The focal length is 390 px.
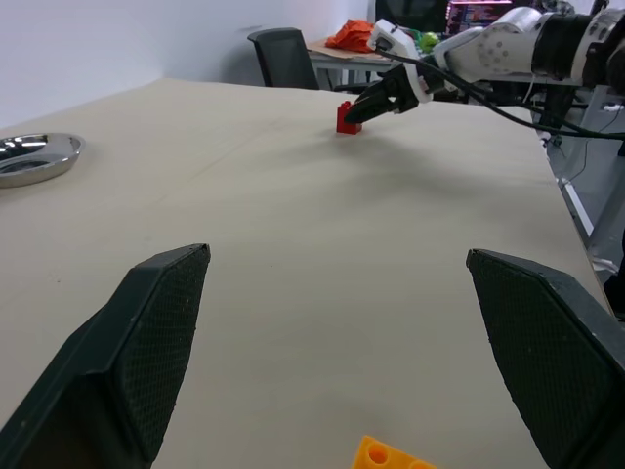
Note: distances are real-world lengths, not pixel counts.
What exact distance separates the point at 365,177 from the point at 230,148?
218mm

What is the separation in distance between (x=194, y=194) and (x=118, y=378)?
0.40m

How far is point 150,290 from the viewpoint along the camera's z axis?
0.07 meters

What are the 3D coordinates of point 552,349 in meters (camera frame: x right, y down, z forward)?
(0.043, 0.020, 0.068)

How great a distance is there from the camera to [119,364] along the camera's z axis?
0.188 feet

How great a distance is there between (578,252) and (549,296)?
0.31 m

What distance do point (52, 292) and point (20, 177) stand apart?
0.23 meters

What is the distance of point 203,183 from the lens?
1.513 ft

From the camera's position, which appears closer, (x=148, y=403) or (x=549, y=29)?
(x=148, y=403)

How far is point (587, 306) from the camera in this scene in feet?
0.22

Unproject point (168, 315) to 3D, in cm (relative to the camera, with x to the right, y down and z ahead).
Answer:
(-2.8, 1.5, 7.4)

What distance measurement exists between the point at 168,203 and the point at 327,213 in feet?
0.58

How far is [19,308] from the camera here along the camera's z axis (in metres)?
0.28

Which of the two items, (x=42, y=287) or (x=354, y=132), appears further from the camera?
(x=354, y=132)

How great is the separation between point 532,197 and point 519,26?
7.01 inches

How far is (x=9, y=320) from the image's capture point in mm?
269

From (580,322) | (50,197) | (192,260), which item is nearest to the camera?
(580,322)

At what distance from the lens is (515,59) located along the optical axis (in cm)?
40.6

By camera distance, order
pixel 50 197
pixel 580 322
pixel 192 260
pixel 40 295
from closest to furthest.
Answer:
pixel 580 322
pixel 192 260
pixel 40 295
pixel 50 197

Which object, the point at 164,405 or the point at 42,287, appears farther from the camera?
the point at 42,287

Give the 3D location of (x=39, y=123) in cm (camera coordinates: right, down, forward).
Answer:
(-45.9, -18.9, 63.9)

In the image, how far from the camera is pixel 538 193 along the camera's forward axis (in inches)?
16.01

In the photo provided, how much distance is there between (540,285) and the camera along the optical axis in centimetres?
7.3
